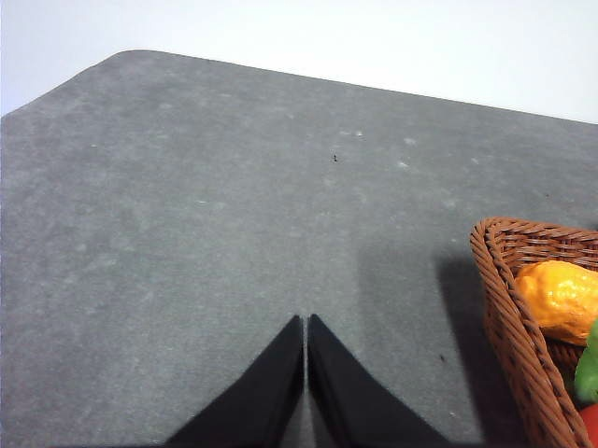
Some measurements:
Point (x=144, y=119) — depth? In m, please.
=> around 0.490 m
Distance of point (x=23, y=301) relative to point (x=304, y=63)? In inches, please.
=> around 22.4 in
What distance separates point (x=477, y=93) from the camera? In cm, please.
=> around 71.9 cm
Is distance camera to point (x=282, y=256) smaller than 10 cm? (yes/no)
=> no
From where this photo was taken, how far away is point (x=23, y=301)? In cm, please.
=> around 25.9 cm
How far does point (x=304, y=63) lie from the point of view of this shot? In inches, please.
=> around 27.7 in
